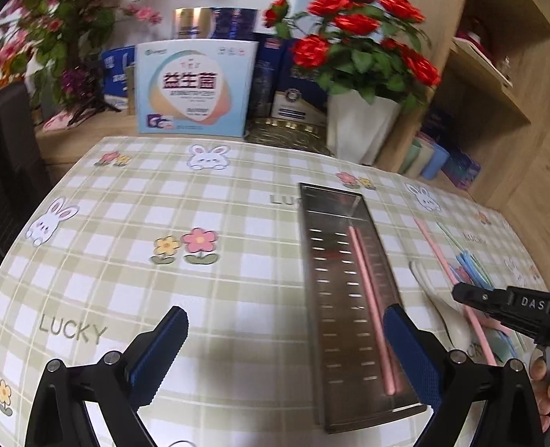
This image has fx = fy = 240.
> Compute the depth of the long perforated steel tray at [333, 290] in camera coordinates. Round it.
25 centimeters
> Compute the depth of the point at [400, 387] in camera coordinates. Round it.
17 centimeters
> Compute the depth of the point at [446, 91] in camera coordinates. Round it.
63 centimeters
